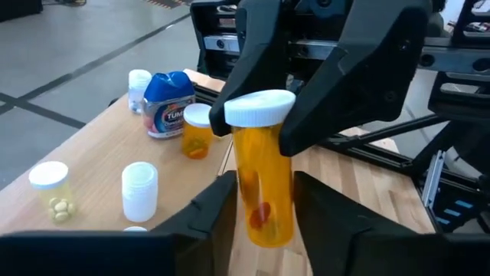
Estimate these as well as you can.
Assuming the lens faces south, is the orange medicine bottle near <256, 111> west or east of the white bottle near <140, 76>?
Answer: West
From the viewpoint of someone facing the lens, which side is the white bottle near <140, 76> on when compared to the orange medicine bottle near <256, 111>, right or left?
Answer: Right
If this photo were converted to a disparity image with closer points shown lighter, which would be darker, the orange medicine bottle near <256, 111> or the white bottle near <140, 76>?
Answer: The white bottle
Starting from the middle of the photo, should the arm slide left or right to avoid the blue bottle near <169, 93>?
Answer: Right
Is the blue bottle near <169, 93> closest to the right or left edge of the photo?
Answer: Left
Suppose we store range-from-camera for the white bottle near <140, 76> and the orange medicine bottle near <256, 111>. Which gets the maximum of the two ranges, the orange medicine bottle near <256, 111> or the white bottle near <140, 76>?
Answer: The white bottle
